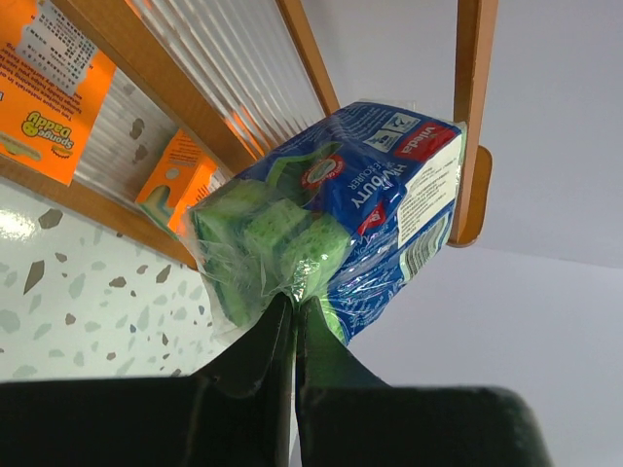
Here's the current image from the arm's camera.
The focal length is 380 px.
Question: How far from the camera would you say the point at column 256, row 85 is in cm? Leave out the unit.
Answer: 48.3

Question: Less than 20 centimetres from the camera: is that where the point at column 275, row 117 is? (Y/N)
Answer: N

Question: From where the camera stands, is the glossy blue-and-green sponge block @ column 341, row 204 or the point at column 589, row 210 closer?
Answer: glossy blue-and-green sponge block @ column 341, row 204

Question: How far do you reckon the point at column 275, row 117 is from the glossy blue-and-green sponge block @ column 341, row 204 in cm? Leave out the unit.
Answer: 41.2

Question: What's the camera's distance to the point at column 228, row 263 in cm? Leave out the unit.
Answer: 14.7

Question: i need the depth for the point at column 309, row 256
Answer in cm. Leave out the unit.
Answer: 12.5

